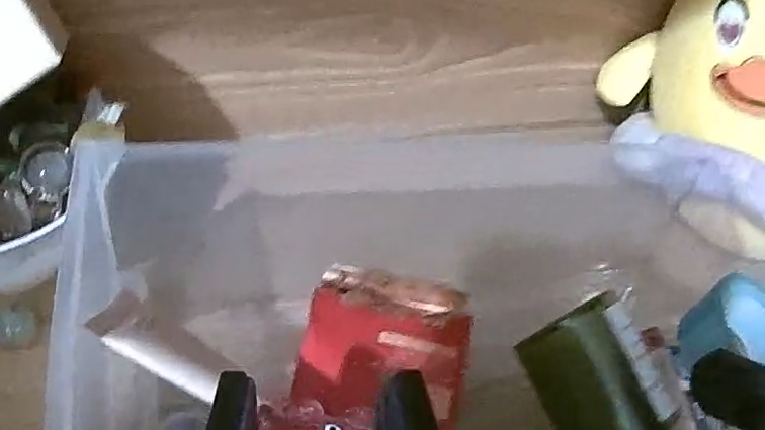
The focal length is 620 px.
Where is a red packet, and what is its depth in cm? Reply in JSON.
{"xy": [391, 333], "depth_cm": 20.0}
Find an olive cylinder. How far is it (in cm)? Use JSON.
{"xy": [582, 389], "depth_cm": 17.8}
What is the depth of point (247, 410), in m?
0.105
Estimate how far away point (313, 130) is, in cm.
31.7
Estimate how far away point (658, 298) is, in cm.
26.9
